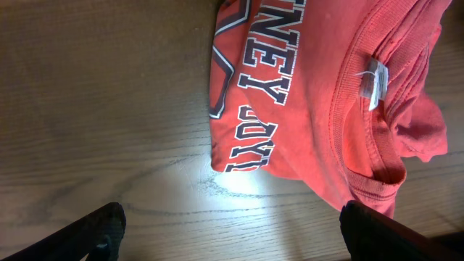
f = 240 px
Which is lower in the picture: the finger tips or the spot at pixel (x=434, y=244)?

the spot at pixel (x=434, y=244)

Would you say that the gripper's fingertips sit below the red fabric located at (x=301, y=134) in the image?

yes

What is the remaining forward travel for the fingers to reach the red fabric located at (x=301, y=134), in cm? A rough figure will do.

11 centimeters

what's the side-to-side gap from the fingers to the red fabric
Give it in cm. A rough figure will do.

right by 6 centimeters

